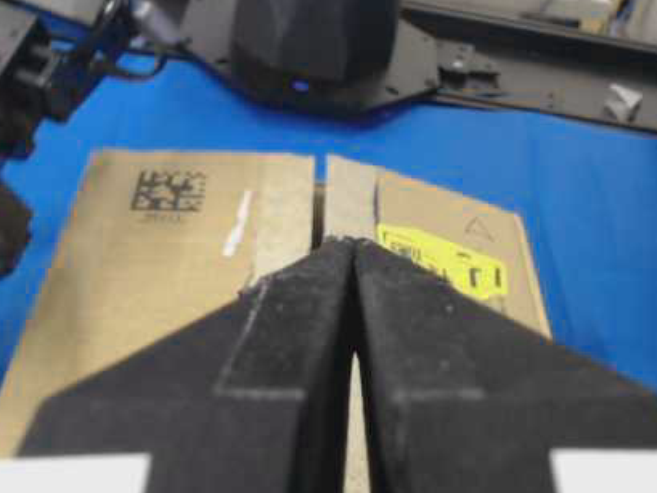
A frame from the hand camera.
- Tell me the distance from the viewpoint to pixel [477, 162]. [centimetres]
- That's 75 centimetres.
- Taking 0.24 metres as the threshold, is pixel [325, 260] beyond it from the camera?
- No
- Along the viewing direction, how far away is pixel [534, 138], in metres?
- Around 0.79 metres.
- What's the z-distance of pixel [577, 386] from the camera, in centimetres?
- Its depth is about 10 centimetres.
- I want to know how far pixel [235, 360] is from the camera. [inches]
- 4 inches from the camera.
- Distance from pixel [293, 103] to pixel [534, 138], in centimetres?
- About 19 centimetres apart.
